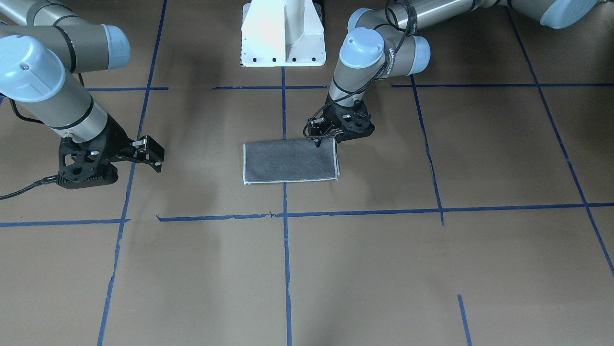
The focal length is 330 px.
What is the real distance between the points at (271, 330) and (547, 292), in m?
0.650
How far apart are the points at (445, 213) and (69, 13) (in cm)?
90.2
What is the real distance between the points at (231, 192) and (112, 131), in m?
0.367
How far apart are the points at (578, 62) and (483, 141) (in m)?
0.498
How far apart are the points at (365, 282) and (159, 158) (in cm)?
52.4
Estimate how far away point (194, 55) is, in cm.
102.6
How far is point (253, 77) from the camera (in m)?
1.009
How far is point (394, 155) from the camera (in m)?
0.921
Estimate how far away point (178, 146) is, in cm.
89.7
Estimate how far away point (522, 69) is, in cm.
106.8
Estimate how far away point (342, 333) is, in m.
0.728
